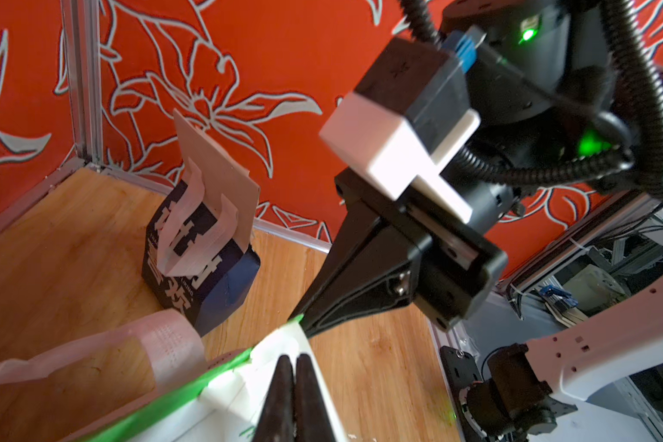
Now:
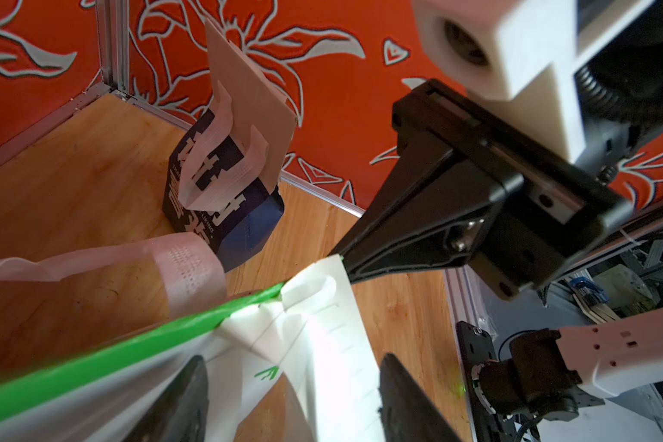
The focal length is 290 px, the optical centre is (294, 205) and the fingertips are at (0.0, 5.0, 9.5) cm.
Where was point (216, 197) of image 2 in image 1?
[193, 262]
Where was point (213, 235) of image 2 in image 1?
[193, 298]
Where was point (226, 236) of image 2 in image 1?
[206, 296]
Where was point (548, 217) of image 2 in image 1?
[456, 265]
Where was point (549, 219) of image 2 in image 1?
[457, 266]
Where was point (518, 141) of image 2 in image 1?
[427, 206]
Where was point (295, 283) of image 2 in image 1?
[262, 347]
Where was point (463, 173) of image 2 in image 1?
[388, 237]
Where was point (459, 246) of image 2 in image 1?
[399, 291]
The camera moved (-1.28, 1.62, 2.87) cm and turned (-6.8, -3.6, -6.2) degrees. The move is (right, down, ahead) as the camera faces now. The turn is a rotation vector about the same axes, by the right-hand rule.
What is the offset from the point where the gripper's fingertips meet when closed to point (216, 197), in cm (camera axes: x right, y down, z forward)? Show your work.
Match in image 1: (193, 262)
Lens distortion: small, but non-square pixels can throw off triangulation
Depth ≈ 29.9 cm
Right of the camera = (x − centre x) × depth ÷ focal length = (216 − 294) × 29.9 ÷ 290 = -8.0 cm
Down from the camera = (y − centre y) × depth ÷ focal length = (197 − 205) × 29.9 ÷ 290 = -0.8 cm
From the fingertips = (right, down, depth) − fingertips = (-8.0, -0.8, 29.9) − (0.0, 5.0, 9.5) = (-8.0, -5.8, 20.4) cm
Between the fingers? no
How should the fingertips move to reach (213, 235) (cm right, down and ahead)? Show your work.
Match in image 1: (193, 298)
Lens distortion: small, but non-square pixels can throw off triangulation
Depth ≈ 31.2 cm
Right of the camera ≈ -8.8 cm
Down from the camera ≈ 3.1 cm
From the fingertips = (right, down, depth) − fingertips = (-8.8, 3.1, 31.2) − (0.0, 5.0, 9.5) = (-8.8, -1.9, 21.7) cm
Between the fingers? no
